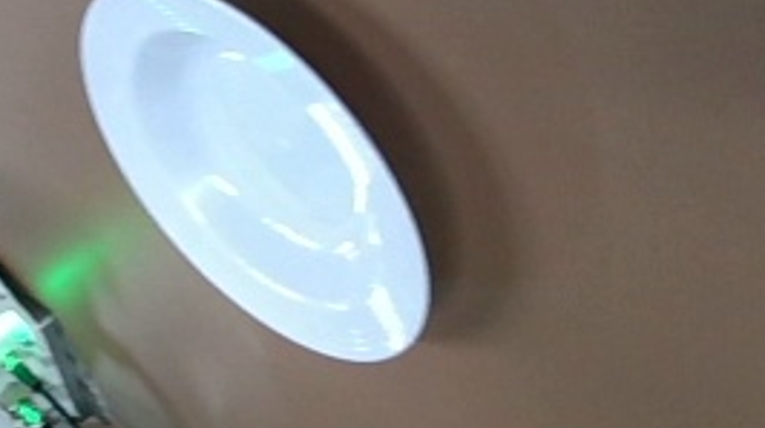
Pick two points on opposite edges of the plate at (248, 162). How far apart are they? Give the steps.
Physical size ≈ 21.5 cm
Edges: (92, 6), (418, 331)
Size in pixels = sqrt((418 - 92)^2 + (331 - 6)^2) = 460 px
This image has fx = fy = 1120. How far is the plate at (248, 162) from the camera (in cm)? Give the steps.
Distance from the camera = focal length * physical size / size in pixels = 1120 * 21.5 / 460 = 52.3 cm
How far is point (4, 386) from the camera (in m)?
1.030
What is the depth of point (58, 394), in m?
1.084
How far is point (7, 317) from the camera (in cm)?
102.4
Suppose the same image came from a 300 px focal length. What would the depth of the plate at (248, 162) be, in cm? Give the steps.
Distance from the camera = focal length * physical size / size in pixels = 300 * 21.5 / 460 = 14.0 cm
